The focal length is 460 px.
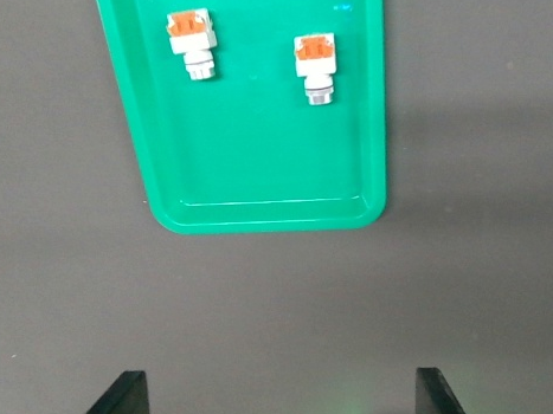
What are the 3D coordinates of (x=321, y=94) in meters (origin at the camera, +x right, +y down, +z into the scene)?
(0.045, -0.111, 0.455)

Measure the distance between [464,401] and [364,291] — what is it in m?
0.233

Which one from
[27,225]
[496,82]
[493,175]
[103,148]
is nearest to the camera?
[496,82]

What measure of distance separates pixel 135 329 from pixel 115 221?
168mm

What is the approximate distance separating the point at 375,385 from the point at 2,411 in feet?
2.009

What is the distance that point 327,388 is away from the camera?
0.642m

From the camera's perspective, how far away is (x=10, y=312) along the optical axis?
67.6 centimetres

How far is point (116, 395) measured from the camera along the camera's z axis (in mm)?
134

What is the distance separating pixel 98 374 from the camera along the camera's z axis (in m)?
0.701

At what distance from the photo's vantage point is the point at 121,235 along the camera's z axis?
591mm

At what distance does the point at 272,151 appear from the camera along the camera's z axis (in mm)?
511

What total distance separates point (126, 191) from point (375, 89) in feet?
1.033

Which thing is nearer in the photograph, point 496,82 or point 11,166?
point 496,82

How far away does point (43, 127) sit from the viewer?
0.546 m

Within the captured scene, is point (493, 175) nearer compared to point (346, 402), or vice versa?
point (493, 175)

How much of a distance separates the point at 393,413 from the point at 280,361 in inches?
7.29

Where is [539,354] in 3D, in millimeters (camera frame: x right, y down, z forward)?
(342, 192, 561)

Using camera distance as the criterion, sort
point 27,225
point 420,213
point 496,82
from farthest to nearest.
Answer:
point 27,225 → point 420,213 → point 496,82

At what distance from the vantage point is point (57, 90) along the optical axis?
0.525 m

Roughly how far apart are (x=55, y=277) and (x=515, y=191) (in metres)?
0.590

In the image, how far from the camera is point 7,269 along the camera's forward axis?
64.3 centimetres

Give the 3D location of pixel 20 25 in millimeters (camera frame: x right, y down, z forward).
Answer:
(-263, -188, 502)

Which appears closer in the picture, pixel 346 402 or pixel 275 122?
pixel 275 122
